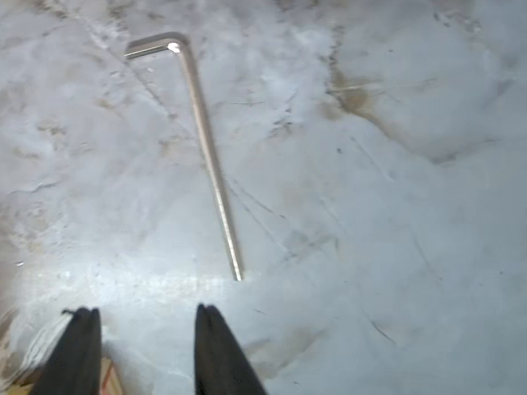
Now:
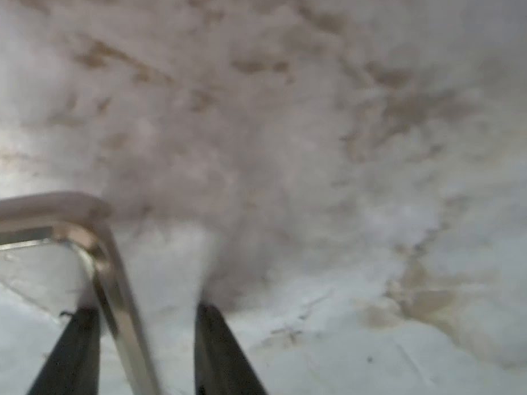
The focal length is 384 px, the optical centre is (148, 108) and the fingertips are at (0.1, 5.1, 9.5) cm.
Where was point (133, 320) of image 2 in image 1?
[202, 113]
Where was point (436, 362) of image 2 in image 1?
[384, 155]
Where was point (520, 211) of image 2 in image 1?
[371, 33]
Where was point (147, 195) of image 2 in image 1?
[203, 32]
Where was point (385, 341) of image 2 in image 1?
[342, 133]
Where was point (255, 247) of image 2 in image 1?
[253, 60]
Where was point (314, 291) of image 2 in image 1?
[289, 89]
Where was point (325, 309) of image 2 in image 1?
[298, 104]
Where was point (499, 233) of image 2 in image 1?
[368, 47]
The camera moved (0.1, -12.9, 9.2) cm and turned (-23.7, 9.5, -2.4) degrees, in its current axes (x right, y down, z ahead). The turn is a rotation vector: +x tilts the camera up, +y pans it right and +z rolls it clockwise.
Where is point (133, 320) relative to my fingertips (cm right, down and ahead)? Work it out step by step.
Same point in image 1: (202, 113)
Lens distortion: small
With the camera's turn undone = (202, 113) rotated by (23.7, -9.5, 2.4) degrees = (142, -53)
Disparity in y = -53 - 320 = -373 px
Pixels from centre = -53 - 108 = -161 px
Depth = (focal length × move down - pixels from centre × move ahead) / disparity = (384 × (-12.9) - (-161) × 9.2) / (-373) = (-4953.6 - (-1481.2)) / (-373) = -3472.4 / (-373) = 9.3 cm
Right of the camera ≈ -0.4 cm
Down from the camera ≈ 4.8 cm
Offset = (right, down, depth) - fingertips = (-0.4, 4.8, 9.3) - (0.1, 5.1, 9.5) = (-0.5, -0.3, -0.2) cm
Between the fingers? yes
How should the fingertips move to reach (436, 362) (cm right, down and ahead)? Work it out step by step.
Same point in image 1: (384, 155)
Lens distortion: small
With the camera's turn undone = (384, 155) rotated by (23.7, -9.5, 2.4) degrees = (310, 3)
Disparity in y = 3 - 362 = -359 px
Pixels from centre = 3 - 108 = -105 px
Depth = (focal length × move down - pixels from centre × move ahead) / disparity = (384 × (-12.9) - (-105) × 9.2) / (-359) = (-4953.6 - (-966)) / (-359) = -3987.6 / (-359) = 11.1 cm
Right of the camera ≈ 8.4 cm
Down from the camera ≈ 6.9 cm
Offset = (right, down, depth) - fingertips = (8.4, 6.9, 11.1) - (0.1, 5.1, 9.5) = (8.3, 1.8, 1.6) cm
Between the fingers? no
